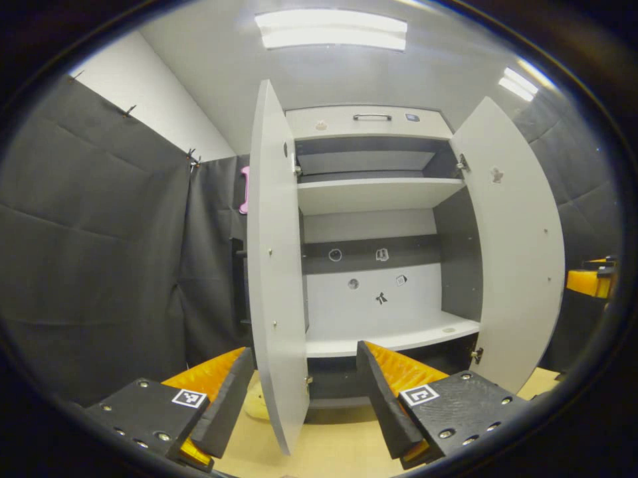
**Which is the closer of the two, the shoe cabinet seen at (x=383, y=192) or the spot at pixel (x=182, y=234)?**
shoe cabinet seen at (x=383, y=192)

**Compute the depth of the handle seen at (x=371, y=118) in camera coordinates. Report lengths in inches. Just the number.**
19.0

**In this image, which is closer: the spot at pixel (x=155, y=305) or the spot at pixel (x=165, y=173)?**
spot at pixel (x=155, y=305)

